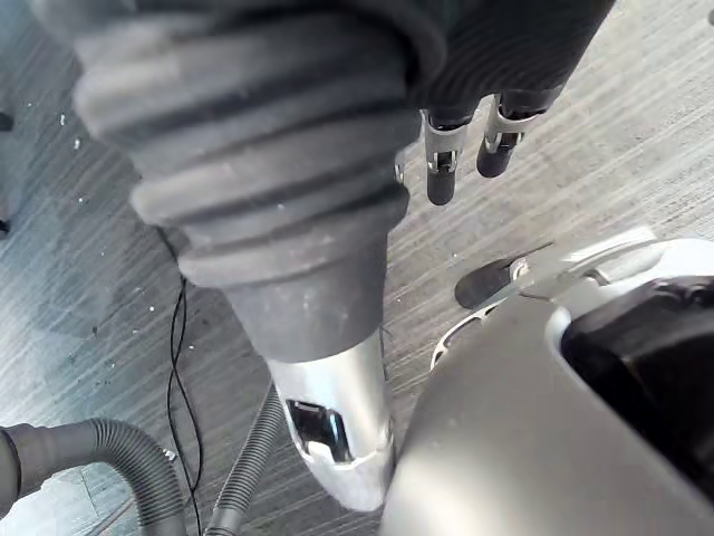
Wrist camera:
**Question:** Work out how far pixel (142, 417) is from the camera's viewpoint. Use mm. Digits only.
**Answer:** 822

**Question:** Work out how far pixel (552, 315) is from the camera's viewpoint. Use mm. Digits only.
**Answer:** 88

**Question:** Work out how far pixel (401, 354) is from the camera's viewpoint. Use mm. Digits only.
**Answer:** 636

